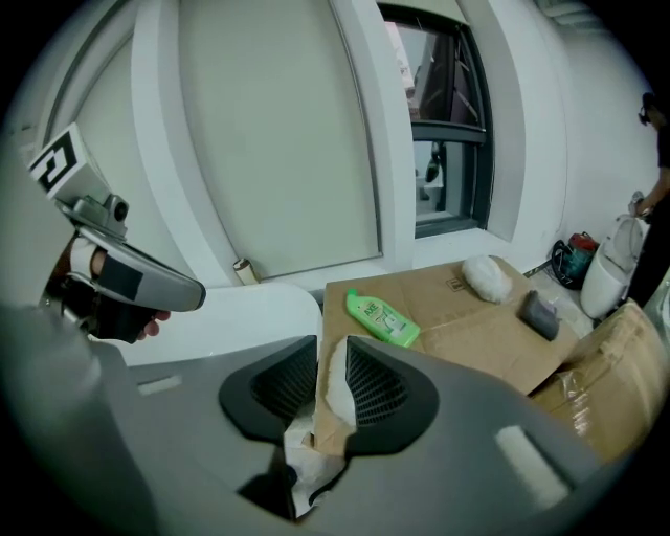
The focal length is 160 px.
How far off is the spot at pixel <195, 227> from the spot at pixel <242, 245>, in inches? 10.2 in.
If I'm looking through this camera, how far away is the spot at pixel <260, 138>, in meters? 0.541 m.
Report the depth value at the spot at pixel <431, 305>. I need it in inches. 16.0 in.
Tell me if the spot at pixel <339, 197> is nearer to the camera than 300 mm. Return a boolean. False
